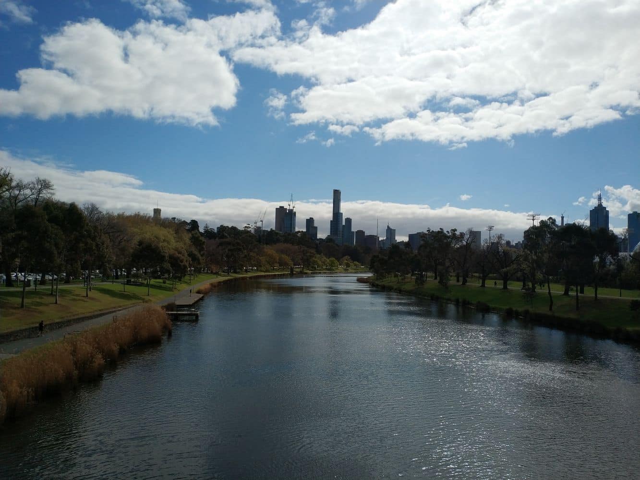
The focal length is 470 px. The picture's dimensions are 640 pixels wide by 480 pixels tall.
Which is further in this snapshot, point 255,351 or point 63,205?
point 63,205

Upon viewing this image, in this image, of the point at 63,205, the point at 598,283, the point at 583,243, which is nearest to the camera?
the point at 63,205

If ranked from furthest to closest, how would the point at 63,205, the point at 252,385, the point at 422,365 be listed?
1. the point at 63,205
2. the point at 422,365
3. the point at 252,385

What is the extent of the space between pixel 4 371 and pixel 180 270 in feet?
181

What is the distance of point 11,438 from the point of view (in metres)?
15.5

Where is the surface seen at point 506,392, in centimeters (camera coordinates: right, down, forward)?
(888, 729, 2261)

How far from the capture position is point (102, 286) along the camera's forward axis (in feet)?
178

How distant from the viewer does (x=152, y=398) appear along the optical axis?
20219 mm

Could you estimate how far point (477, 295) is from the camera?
68.4 metres

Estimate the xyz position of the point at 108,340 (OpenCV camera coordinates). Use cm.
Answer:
(-1192, 568, 2677)

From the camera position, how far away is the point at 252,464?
568 inches

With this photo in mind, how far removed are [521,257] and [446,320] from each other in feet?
52.1

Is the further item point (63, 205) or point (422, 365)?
point (63, 205)

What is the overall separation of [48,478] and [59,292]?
34.6m

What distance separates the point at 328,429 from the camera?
17.5 m

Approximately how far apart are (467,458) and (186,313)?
3504 cm

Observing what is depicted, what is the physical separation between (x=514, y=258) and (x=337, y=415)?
201ft

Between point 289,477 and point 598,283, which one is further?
point 598,283

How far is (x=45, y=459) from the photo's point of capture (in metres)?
14.3

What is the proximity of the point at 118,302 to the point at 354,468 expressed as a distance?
38.1 metres

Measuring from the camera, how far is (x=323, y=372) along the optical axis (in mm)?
25750

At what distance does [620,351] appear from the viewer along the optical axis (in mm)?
32969

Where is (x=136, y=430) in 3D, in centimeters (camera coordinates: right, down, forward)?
(-649, 672, 1675)
